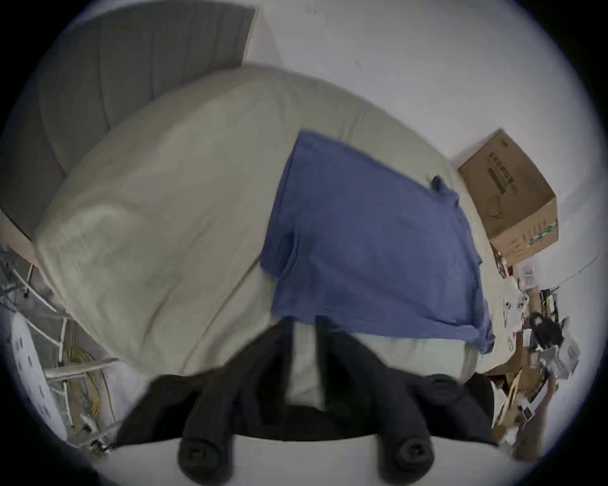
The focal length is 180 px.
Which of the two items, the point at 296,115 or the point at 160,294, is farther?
the point at 296,115

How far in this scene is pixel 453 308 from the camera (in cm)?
24.8

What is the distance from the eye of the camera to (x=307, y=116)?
324mm

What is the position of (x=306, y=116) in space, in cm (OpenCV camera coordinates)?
(0.5, -27.1, 32.3)

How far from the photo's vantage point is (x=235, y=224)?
18.8 centimetres

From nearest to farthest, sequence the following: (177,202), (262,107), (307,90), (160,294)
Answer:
(160,294)
(177,202)
(262,107)
(307,90)

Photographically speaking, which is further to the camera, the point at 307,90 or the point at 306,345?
the point at 307,90

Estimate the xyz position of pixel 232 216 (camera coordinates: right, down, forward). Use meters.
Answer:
(-0.080, -0.031, 0.190)

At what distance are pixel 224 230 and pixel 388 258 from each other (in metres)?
0.214

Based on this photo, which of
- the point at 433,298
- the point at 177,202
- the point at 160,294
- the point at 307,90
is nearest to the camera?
the point at 160,294

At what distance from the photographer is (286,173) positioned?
23.9 centimetres

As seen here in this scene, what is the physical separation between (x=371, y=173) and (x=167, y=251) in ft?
1.094

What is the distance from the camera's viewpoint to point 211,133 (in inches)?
8.93

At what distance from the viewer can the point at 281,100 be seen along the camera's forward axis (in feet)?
1.074

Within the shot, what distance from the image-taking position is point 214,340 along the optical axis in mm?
138

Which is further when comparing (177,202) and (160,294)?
(177,202)

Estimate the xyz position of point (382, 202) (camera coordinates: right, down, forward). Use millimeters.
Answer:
(131, -69, 279)

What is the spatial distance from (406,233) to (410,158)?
0.304m

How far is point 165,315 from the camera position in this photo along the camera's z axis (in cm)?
12.9

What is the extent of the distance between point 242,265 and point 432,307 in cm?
28.5

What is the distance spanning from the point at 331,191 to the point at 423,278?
20.2 cm

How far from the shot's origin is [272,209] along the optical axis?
21.1cm

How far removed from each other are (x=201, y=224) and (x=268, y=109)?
0.282 metres
